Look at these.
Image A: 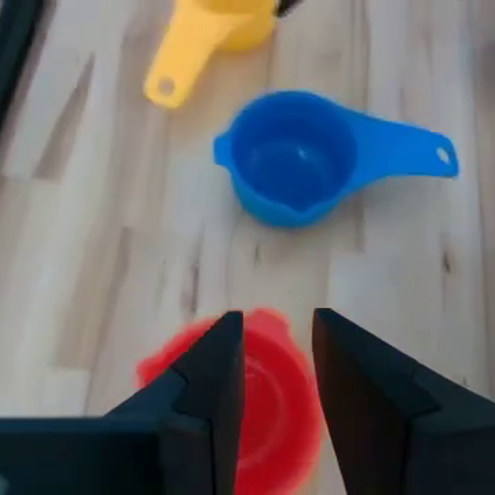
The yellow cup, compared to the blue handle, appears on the left side in the image.
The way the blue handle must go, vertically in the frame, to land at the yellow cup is up.
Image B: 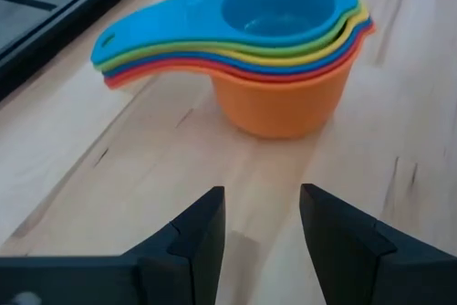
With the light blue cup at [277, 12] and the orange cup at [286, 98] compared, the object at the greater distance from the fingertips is the light blue cup.
